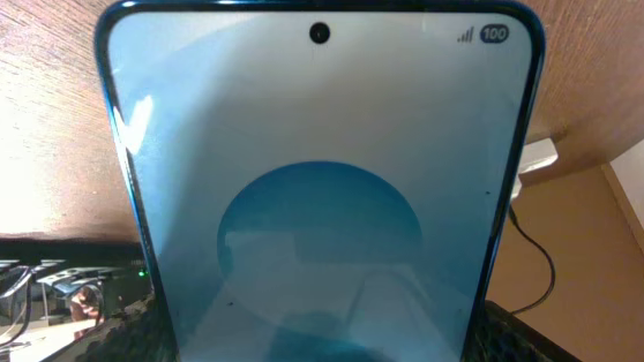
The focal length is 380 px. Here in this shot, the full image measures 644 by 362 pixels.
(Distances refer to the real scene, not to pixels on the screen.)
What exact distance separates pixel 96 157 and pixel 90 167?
0.017 m

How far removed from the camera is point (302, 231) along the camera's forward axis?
0.079 m

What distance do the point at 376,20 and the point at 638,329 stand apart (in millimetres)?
948

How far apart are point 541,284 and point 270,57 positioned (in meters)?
0.899

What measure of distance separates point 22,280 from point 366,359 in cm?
46.4

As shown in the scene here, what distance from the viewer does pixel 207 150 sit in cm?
7.1

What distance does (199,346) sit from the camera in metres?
0.092

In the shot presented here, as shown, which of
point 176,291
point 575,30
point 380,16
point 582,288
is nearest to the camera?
point 380,16

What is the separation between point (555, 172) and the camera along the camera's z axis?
73.9 centimetres

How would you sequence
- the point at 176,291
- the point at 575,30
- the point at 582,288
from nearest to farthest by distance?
1. the point at 176,291
2. the point at 575,30
3. the point at 582,288

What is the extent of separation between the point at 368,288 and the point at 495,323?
29 millimetres

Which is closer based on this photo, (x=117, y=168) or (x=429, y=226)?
(x=429, y=226)

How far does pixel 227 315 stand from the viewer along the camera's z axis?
89mm

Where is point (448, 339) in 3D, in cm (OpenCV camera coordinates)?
(3.1, 3.9, 9.0)

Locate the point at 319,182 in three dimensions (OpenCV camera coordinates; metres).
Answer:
(-0.001, 0.000, 0.074)

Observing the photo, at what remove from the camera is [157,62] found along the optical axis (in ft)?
0.213

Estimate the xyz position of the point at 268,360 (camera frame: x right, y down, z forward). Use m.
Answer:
(-0.014, 0.046, 0.096)

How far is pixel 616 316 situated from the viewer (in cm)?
72.8

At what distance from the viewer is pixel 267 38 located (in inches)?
2.46

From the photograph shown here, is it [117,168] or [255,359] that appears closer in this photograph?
[255,359]

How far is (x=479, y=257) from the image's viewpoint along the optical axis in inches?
3.15

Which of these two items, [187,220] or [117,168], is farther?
[117,168]
